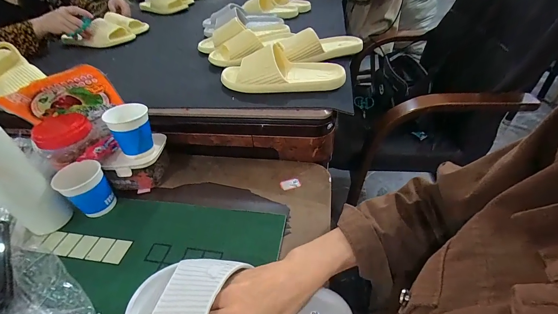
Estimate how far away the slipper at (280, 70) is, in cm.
55.9
